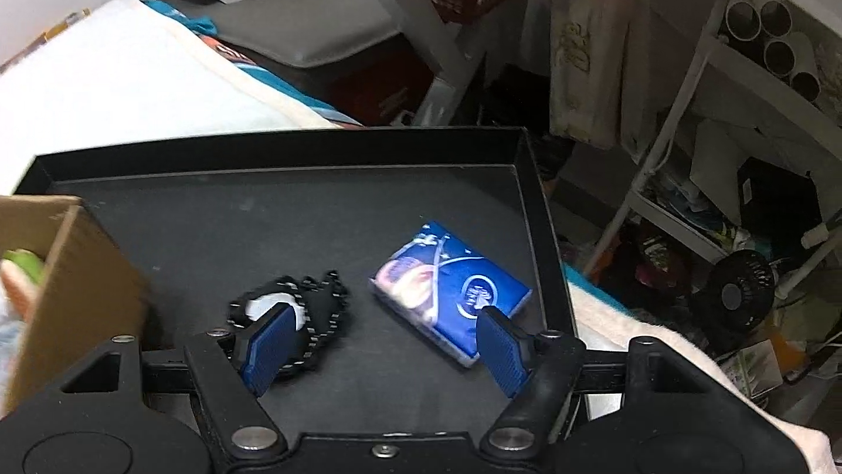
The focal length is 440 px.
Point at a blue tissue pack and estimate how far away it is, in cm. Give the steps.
Pixel: (436, 281)
Endpoints: (416, 328), (478, 253)
Size in pixels = sqrt((478 - 416)**2 + (328 - 253)**2) = 97 px
True size ~ 5.2 cm
Distance = focal length * true size / size in pixels = 440 * 5.2 / 97 = 23.6 cm
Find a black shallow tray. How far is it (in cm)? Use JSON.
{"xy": [218, 215], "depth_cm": 28.5}
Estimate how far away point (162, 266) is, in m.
0.262
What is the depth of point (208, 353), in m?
0.083
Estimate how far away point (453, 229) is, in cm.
27.1
